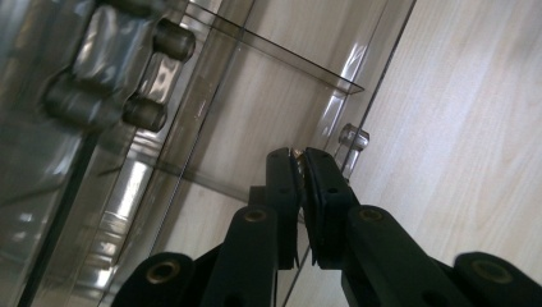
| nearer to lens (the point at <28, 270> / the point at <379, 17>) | the point at <28, 270> |
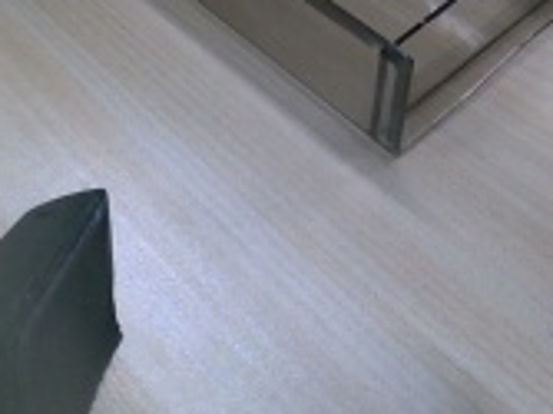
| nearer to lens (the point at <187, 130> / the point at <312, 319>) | the point at <312, 319> |
